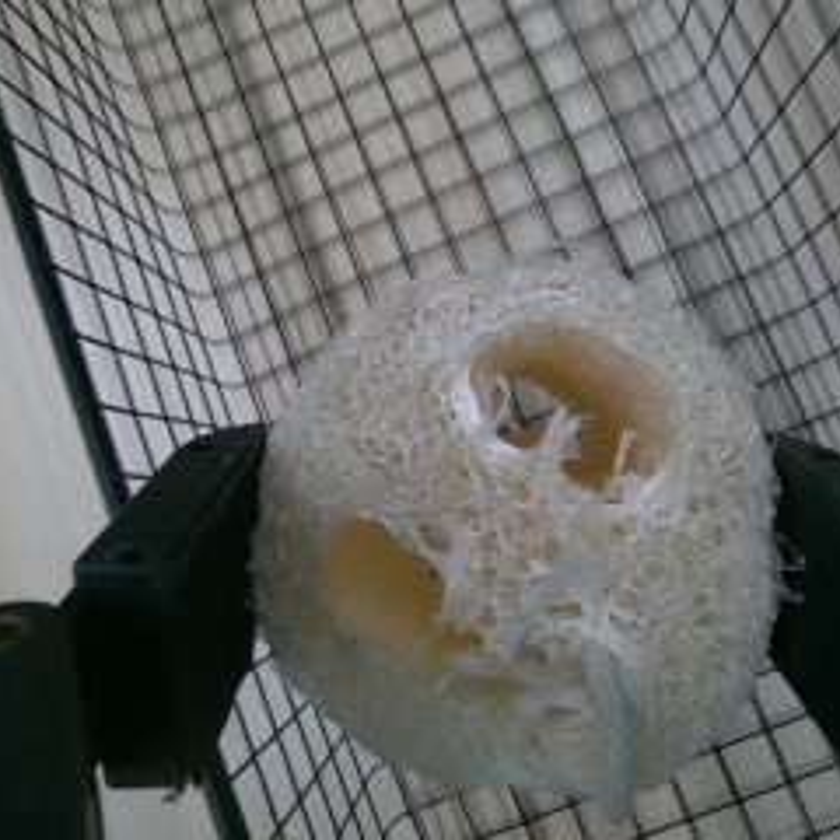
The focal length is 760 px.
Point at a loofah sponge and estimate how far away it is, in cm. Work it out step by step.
Pixel: (516, 568)
Endpoints: (478, 784), (565, 262)
Apparent span = √((565 - 478)² + (784 - 262)²) = 529 px
True span ≈ 5.3 cm
Distance = focal length · true span / apparent span = 760 · 5.3 / 529 = 7.6 cm
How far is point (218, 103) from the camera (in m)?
0.214
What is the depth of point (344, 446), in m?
0.076
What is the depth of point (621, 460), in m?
0.073
